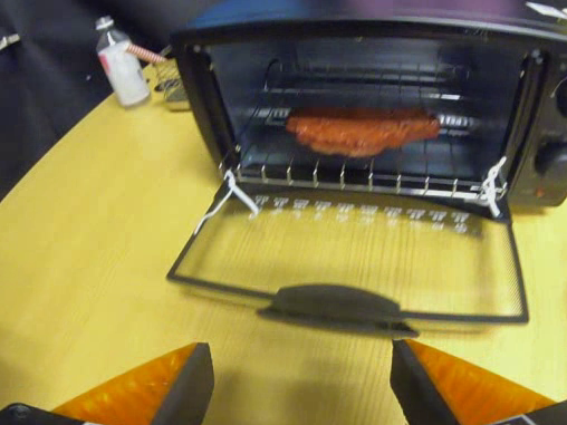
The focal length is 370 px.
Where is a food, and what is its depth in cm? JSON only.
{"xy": [353, 133], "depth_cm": 30.0}
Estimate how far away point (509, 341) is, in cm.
22.0
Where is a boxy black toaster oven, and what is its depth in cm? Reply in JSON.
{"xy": [377, 247], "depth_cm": 30.5}
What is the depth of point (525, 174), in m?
0.26
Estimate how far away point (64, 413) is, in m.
0.07
